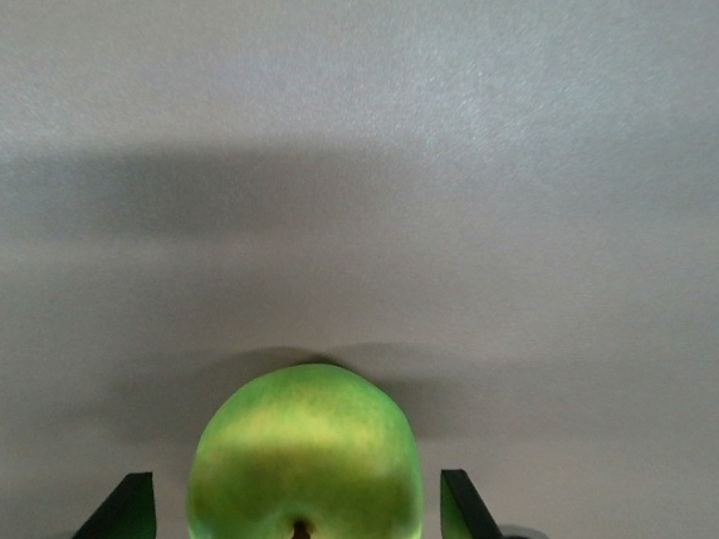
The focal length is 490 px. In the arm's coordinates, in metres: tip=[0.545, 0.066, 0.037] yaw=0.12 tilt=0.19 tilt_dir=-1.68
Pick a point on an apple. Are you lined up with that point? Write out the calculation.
Apple: at (303, 496)
Spot straight below the gripper: (297, 480)
Error right in the image ~ 0.005 m
Error up in the image ~ 0.014 m (as if seen from straight overhead; perspective puts the point's pixel below the landing spot)
Image right, in the arm's axes = (cos(yaw), sin(yaw)) = (cos(0.12), sin(0.12)) = (0.993, 0.120)
Image up, in the arm's axes = (-sin(yaw), cos(yaw)) = (-0.120, 0.993)
Move = error right * image right + error up * image up = 0.005 * (0.993, 0.120) + 0.014 * (-0.120, 0.993) = (0.003, 0.015) m
New position = tip + move = (0.545, 0.066) + (0.003, 0.015) = (0.548, 0.081) m
Length of the move = sqrt(0.003**2 + 0.015**2) = 0.015 m
Lined up (within 0.02 m)? 0.015 < 0.02, so yes
